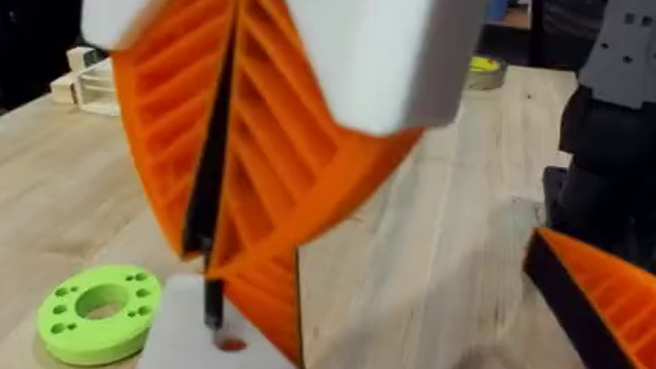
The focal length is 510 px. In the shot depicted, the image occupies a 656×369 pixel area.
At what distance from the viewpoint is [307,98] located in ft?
0.386

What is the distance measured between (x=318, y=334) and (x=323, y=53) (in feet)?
0.974

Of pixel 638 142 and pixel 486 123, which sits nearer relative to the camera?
pixel 638 142

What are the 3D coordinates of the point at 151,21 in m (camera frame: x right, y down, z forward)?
(-0.048, -0.044, 0.137)

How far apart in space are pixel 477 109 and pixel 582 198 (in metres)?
0.320

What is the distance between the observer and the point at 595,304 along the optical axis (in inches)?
6.49

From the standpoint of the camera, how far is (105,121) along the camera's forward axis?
0.672 m

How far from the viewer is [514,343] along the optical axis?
14.65 inches

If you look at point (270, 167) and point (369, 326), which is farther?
point (369, 326)

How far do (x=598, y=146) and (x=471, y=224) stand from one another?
0.424 feet

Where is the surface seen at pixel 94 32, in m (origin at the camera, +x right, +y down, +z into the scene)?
(-0.067, -0.044, 0.144)

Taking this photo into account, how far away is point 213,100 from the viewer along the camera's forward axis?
0.439 ft

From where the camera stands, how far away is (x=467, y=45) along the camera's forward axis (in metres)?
0.108

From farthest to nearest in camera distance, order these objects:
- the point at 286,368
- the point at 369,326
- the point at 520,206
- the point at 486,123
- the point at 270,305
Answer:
the point at 486,123
the point at 520,206
the point at 369,326
the point at 270,305
the point at 286,368

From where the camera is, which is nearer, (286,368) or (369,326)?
(286,368)

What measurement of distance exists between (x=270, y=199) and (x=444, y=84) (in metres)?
0.051

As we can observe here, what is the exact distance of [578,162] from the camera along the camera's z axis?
1.452 feet

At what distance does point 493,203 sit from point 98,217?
0.398m

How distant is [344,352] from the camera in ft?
1.166

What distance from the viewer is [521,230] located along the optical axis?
49.3cm

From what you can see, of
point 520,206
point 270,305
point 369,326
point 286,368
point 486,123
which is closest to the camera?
point 286,368

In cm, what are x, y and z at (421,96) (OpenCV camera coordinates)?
(1.8, -1.7, 10.2)

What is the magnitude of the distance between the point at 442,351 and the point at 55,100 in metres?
0.650
